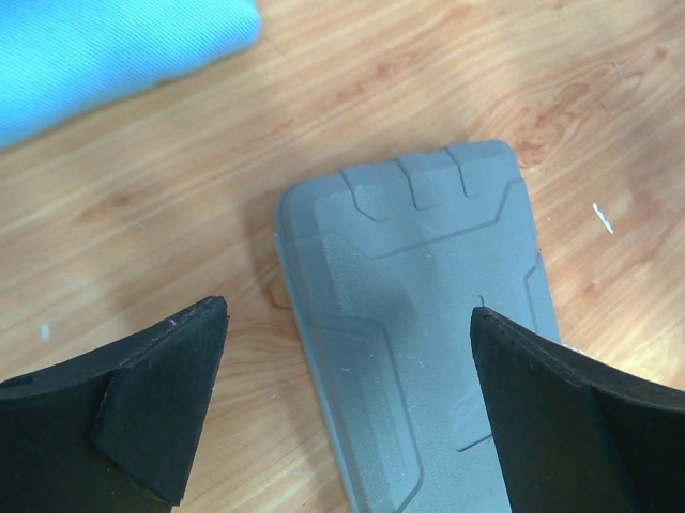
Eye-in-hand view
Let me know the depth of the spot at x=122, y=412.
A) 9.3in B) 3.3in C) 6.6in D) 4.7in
B)
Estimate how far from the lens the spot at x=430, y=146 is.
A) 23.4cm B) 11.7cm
A)
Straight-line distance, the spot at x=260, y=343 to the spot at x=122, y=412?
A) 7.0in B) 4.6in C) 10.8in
B)
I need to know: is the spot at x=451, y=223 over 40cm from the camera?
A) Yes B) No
B)
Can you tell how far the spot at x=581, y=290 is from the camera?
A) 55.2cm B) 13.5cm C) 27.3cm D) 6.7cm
C)
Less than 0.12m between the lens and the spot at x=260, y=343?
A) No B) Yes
A)
